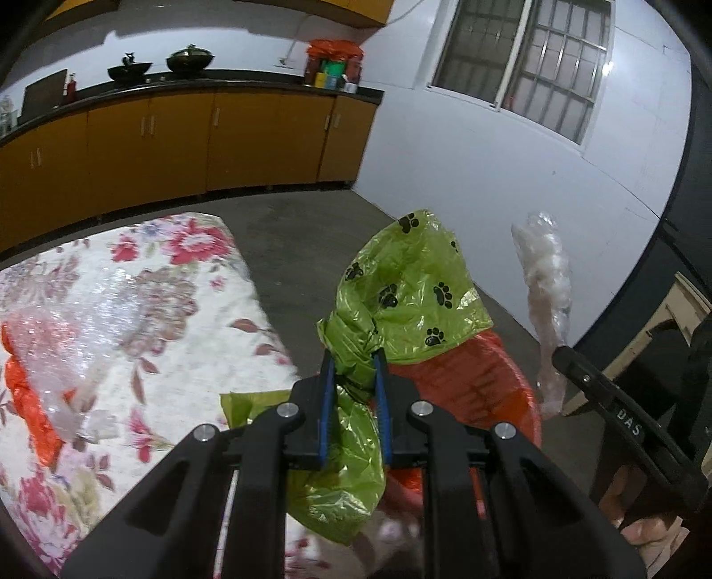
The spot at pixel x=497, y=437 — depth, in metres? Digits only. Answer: 0.06
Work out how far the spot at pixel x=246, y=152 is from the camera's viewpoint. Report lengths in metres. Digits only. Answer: 1.43
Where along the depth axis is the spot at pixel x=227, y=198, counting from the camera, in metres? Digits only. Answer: 1.56
